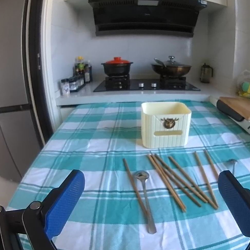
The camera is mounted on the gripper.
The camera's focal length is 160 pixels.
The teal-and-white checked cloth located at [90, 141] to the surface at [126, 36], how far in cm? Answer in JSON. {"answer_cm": 113.9}
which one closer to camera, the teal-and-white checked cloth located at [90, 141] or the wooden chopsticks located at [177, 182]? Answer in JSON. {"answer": "wooden chopsticks"}
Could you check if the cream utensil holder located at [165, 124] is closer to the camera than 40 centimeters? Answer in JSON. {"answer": false}
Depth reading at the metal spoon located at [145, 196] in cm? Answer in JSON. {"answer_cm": 34.2}
